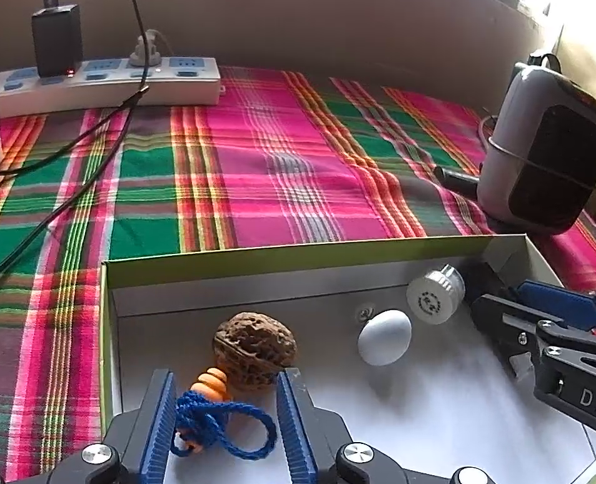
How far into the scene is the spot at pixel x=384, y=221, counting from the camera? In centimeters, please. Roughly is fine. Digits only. 25
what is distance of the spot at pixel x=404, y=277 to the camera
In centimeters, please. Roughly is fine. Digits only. 20
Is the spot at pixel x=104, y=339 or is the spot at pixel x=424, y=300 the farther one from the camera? spot at pixel x=424, y=300
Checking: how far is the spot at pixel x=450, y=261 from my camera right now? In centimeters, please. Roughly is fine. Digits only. 21
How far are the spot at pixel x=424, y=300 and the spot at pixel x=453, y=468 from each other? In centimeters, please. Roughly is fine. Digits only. 8
